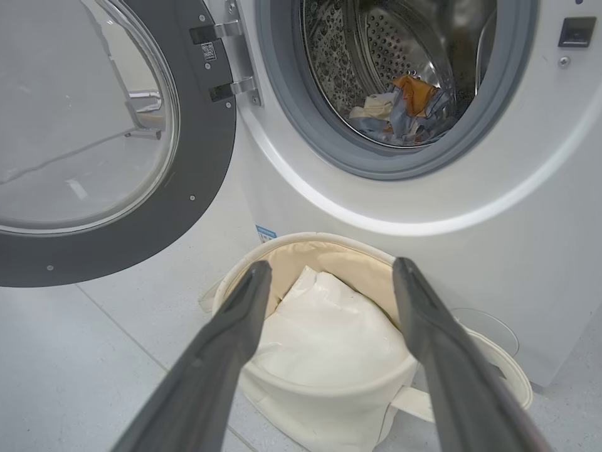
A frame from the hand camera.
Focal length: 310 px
**Question:** I need to know: is the clothes @ (402, 107) over 8 inches from the camera?
**Answer:** Yes

**Question:** Looking at this photo, what's the depth of the point at (421, 200)? Use inches. No need to be exact.
**Answer:** 16 inches

**Question:** What distance is the washing machine door @ (199, 189) from the camera at? Use inches. No need to be exact.
**Answer:** 20 inches

**Question:** what is distance of the point at (170, 265) to the camera
Use inches. No need to be exact.
**Answer:** 35 inches

**Question:** quick q: the point at (299, 307) under 44 inches from the cam?
**Answer:** Yes

